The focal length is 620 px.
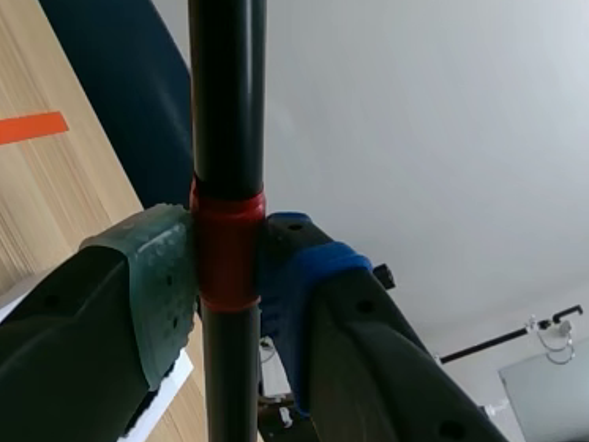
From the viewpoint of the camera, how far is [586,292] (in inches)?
99.38

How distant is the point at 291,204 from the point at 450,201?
0.52 meters

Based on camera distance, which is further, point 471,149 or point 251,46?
point 471,149

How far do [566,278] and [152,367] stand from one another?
2.58m

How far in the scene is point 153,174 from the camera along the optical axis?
0.68 m

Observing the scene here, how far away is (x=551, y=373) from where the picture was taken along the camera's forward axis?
97.50 inches

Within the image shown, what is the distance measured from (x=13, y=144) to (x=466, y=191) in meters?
1.68

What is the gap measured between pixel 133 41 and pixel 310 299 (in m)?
0.63

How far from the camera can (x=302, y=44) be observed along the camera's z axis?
1.54 m

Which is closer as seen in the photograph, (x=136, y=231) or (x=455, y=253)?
(x=136, y=231)

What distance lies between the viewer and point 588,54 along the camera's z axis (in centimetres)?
164.7

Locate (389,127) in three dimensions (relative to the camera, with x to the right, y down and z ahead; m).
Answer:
(0.266, -0.265, 1.749)

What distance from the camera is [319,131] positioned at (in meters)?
1.73

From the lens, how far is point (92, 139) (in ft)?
1.96

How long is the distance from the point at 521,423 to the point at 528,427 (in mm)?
25

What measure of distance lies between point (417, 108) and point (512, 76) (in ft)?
0.86

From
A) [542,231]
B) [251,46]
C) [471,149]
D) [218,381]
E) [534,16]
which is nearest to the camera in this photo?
[251,46]

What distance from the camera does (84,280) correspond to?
90mm

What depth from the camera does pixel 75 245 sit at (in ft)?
1.67

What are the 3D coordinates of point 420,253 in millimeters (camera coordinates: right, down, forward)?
(441, 113, 2175)

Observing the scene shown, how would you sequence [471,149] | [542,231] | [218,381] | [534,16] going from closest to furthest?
[218,381] < [534,16] < [471,149] < [542,231]

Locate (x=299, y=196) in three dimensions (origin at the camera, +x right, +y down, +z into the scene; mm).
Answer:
(14, -75, 1906)

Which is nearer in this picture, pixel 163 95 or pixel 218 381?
pixel 218 381
